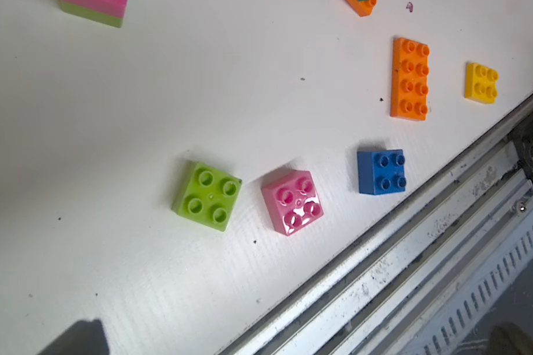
Is this statement false or true: the small orange brick @ (411, 52) is not to the left of the pink brick @ (295, 207)?
[1] false
[2] true
2
For an observer opposite the camera and looking at it, does the pink brick @ (295, 207) appear to the left of the small orange brick @ (411, 52)?
[1] no
[2] yes
1
